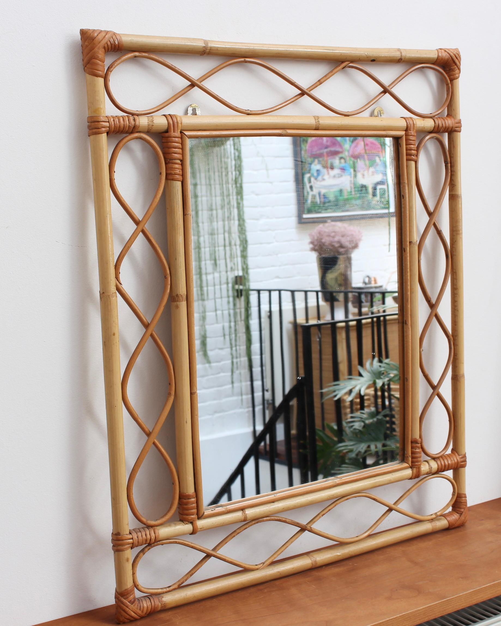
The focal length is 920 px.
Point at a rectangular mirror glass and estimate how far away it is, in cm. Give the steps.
Position in the image: (294, 309)
Edge pixels: (289, 486), (297, 138)
Size in the image = √((297 − 289)² + (486 − 138)²) = 348 px
Real size ≈ 46.0 cm
Distance = focal length × real size / size in the image = 920 × 46.0 / 348 = 121.6 cm
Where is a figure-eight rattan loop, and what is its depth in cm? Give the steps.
Position in the image: (147, 327)
Edge pixels: (135, 133), (156, 524)
Size in the image = √((156 − 135)² + (524 − 133)²) = 392 px
Real size ≈ 47.3 cm
Distance = focal length × real size / size in the image = 920 × 47.3 / 392 = 111.0 cm
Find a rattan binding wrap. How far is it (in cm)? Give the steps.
Position in the image: (173, 148)
Edge pixels: (171, 115), (173, 179)
Size in the image = √((173 − 171)² + (179 − 115)²) = 64 px
Real size ≈ 7.8 cm
Distance = focal length × real size / size in the image = 920 × 7.8 / 64 = 112.1 cm
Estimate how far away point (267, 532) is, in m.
1.231
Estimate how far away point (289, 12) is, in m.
1.203
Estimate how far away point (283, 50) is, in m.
1.170
